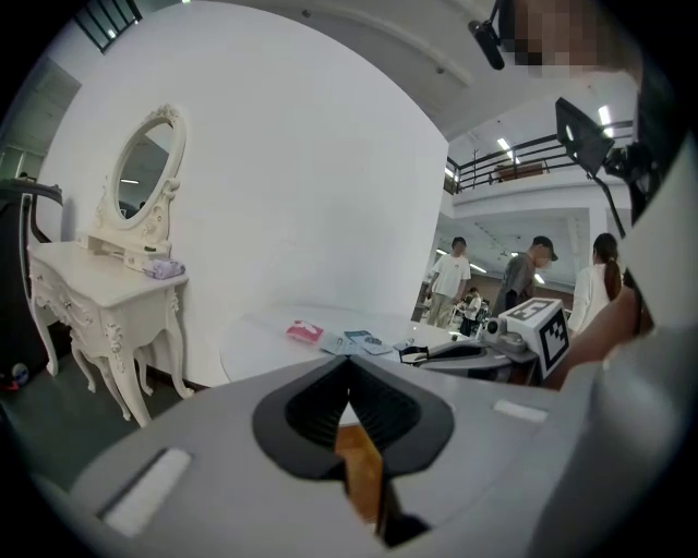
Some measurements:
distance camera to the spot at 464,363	13.7cm
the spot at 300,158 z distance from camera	65.1cm
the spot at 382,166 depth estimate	76.5cm
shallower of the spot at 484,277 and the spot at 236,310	the spot at 236,310
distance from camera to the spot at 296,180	66.6cm
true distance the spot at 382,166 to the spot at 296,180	45.3cm
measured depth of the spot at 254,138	56.9cm
